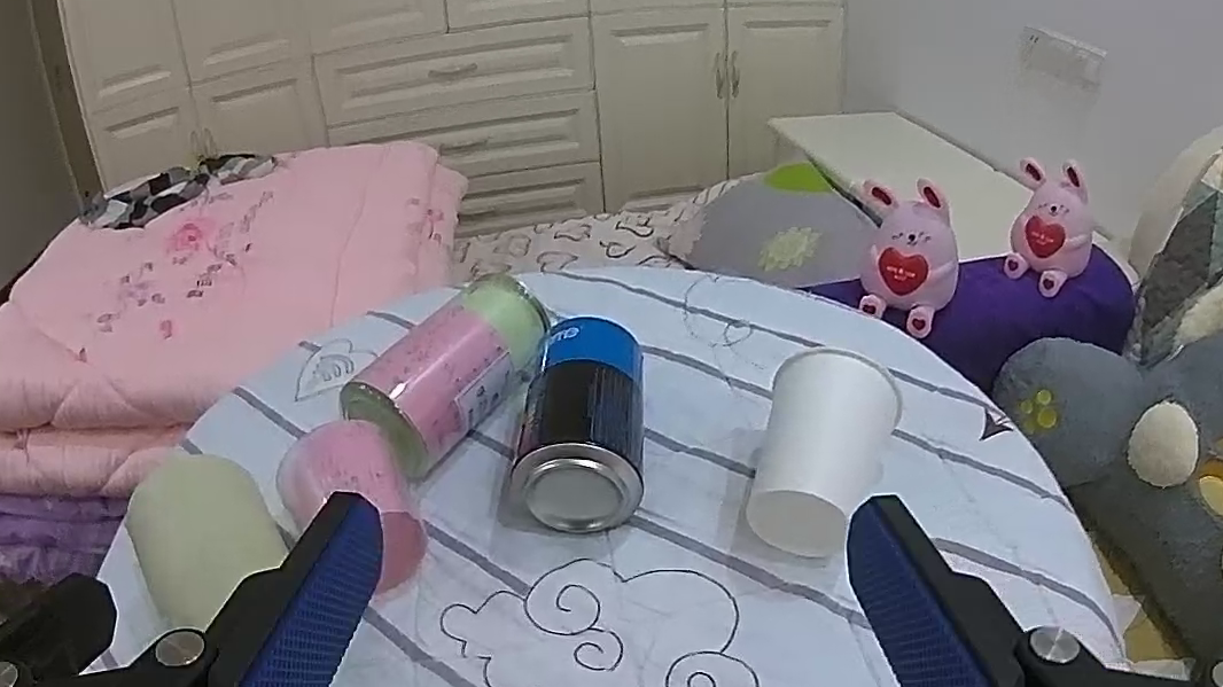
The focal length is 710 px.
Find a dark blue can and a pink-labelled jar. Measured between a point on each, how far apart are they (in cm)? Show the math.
Dark blue can: at (581, 435), depth ≈ 32.9 cm
Pink-labelled jar: at (446, 376), depth ≈ 38.5 cm
Difference in the image plane ≈ 8.0 cm
Depth difference = 38.5 − 32.9 = 5.6 cm
Distance = √(difference in the image plane² + depth difference²) = √(8.0² + 5.6²) = 9.8 cm
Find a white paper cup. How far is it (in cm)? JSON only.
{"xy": [819, 451], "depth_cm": 31.1}
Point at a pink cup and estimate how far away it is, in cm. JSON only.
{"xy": [328, 465], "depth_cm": 32.1}
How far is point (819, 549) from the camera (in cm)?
31.4
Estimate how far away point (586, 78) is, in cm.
196.1
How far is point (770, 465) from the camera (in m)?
0.320
